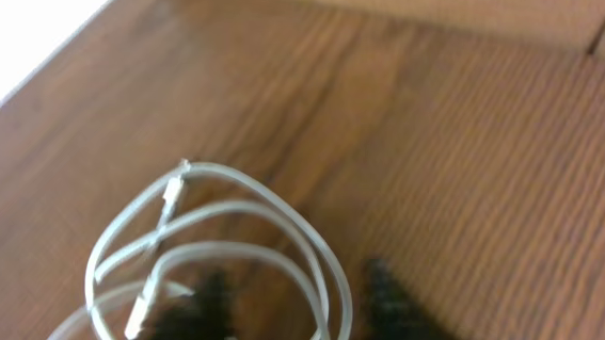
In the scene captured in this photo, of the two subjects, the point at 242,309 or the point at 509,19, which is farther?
the point at 509,19

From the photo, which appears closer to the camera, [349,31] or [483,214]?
[483,214]

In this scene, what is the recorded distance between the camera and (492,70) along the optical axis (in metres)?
0.194

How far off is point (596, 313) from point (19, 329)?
0.944 feet

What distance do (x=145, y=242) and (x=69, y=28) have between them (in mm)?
276

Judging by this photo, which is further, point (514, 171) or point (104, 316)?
point (104, 316)

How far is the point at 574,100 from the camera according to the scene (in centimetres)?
17.2

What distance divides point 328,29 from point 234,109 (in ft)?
0.291

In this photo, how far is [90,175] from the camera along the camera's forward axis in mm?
248

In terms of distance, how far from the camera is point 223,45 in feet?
0.913

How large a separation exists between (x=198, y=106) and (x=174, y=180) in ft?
0.202

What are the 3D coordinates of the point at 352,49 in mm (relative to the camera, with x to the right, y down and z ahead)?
(33, -80, 233)

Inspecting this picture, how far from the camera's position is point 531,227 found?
149 millimetres

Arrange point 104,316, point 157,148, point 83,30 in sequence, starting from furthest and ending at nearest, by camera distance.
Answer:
point 83,30
point 157,148
point 104,316

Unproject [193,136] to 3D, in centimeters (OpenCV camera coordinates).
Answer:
(-7.5, -2.3, 23.6)

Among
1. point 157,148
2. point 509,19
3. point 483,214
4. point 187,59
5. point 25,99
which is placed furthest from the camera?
point 25,99

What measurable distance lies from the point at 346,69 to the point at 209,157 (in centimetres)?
10.5

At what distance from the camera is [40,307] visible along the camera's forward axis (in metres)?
0.201

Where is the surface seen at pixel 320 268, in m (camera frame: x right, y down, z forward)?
(0.009, 0.047, 0.165)

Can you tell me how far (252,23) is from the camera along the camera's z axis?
280 millimetres

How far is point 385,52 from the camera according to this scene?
0.223m

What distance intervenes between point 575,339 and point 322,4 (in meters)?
0.246

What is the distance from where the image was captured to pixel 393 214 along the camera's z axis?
169 millimetres
